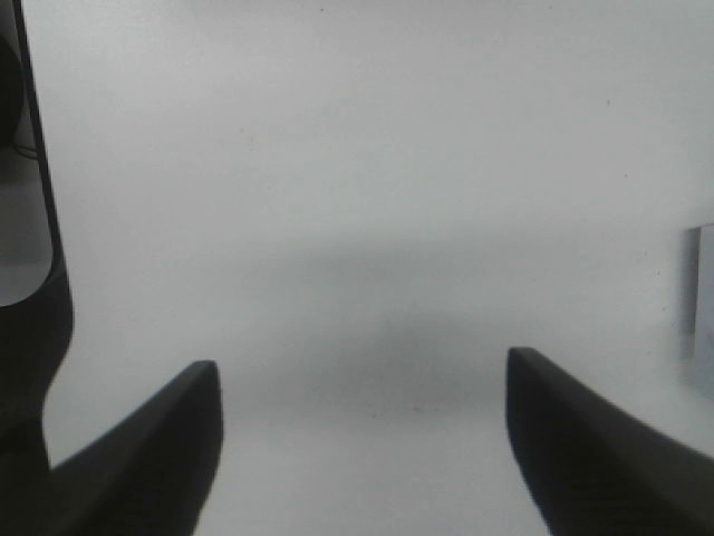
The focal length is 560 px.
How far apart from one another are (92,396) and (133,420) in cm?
21.2

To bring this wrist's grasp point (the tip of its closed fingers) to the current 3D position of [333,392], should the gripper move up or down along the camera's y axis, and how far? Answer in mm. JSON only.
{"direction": "down", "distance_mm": 44}

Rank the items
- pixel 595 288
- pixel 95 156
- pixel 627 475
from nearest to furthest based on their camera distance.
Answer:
pixel 627 475, pixel 95 156, pixel 595 288

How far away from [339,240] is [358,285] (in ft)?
0.082

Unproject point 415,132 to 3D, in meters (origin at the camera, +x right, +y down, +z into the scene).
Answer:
(0.028, -0.055, 0.268)

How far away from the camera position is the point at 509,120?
271mm

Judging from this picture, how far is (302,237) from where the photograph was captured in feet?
0.893

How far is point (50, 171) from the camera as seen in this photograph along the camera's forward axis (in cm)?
25.5

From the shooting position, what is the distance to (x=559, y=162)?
0.916 feet

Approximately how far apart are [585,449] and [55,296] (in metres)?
0.256

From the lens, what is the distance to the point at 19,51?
0.798 feet

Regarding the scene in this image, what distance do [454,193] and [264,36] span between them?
0.115 m

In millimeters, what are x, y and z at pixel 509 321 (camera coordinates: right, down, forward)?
(80, 39, 295)

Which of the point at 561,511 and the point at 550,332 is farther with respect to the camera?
the point at 550,332

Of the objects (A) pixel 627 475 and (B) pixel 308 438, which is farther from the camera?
(B) pixel 308 438

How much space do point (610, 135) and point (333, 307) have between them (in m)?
0.163

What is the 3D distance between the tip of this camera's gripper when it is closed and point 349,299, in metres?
0.162

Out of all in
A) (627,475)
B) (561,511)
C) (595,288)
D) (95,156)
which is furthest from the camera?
(595,288)

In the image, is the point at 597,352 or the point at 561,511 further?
the point at 597,352

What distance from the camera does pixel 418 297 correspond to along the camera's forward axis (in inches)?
11.26

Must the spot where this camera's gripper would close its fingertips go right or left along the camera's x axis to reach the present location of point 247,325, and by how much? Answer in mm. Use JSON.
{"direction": "left", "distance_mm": 55}

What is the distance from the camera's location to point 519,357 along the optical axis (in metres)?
0.111

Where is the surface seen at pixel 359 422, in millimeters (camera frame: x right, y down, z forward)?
(2, 93, 298)

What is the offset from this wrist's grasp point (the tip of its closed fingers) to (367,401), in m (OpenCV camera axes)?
(0.005, 0.050, 0.175)

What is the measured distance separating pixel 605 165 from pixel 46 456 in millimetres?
317

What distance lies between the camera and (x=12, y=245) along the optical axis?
10.23 inches

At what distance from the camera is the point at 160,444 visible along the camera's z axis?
9.1cm
